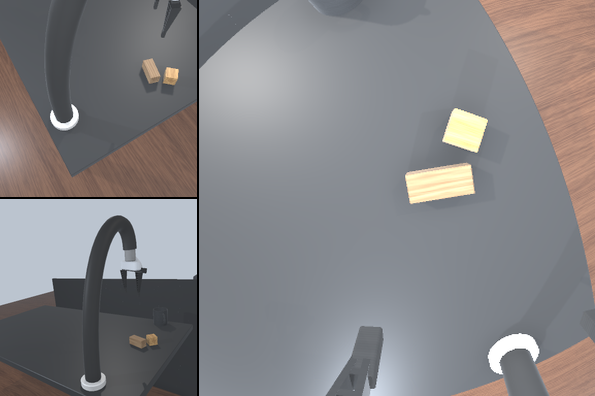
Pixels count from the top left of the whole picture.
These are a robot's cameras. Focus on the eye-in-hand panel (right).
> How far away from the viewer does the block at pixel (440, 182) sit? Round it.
approx. 0.30m
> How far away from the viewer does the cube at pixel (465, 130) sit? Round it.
approx. 0.28m
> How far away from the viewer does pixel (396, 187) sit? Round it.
approx. 0.35m
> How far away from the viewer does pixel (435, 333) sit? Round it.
approx. 0.39m
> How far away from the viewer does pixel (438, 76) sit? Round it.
approx. 0.31m
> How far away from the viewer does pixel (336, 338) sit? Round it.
approx. 0.42m
